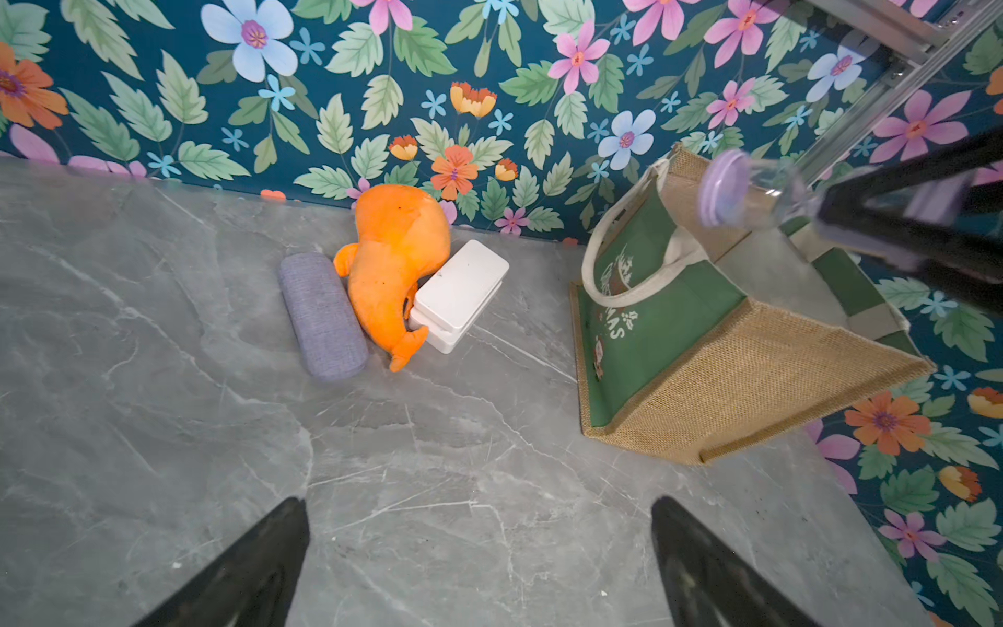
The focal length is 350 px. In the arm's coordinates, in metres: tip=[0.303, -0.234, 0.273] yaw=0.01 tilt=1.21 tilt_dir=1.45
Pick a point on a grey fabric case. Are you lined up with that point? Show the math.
Grey fabric case: pixel (325, 323)
Going straight down, the gripper lands at: (381, 597)
Gap right in the picture: about -0.099 m
Gap up in the picture: about 0.207 m
Picture right, in the arm's axes = (cos(yaw), sin(yaw)) = (cos(0.01), sin(0.01)) = (1.000, 0.010)
Picture up, in the arm's axes = (-sin(yaw), cos(yaw)) = (-0.010, 1.000)
Move = gap right * picture right + gap up * picture up = -0.099 * (1.000, 0.010) + 0.207 * (-0.010, 1.000) = (-0.101, 0.206) m
Target = tip + move = (0.303, -0.234) + (-0.101, 0.206) = (0.202, -0.028) m
Length of the move = sqrt((-0.101)^2 + 0.206^2) = 0.229 m
Lined up (within 0.02 m)? 0.229 >= 0.02, so no
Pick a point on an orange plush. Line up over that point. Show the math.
Orange plush: pixel (402, 249)
Going straight down, the gripper lands at: (381, 597)
Gap right in the picture: about -0.040 m (measured parallel to the ground, though from here the point appears right of the landing spot)
Gap up in the picture: about 0.296 m
Picture right, in the arm's axes = (cos(yaw), sin(yaw)) = (cos(0.01), sin(0.01)) = (1.000, 0.010)
Picture up, in the arm's axes = (-sin(yaw), cos(yaw)) = (-0.010, 1.000)
Move = gap right * picture right + gap up * picture up = -0.040 * (1.000, 0.010) + 0.296 * (-0.010, 1.000) = (-0.043, 0.296) m
Target = tip + move = (0.303, -0.234) + (-0.043, 0.296) = (0.260, 0.062) m
Length of the move = sqrt((-0.043)^2 + 0.296^2) = 0.299 m
Lined up before moving (within 0.02 m)? 0.299 >= 0.02, so no
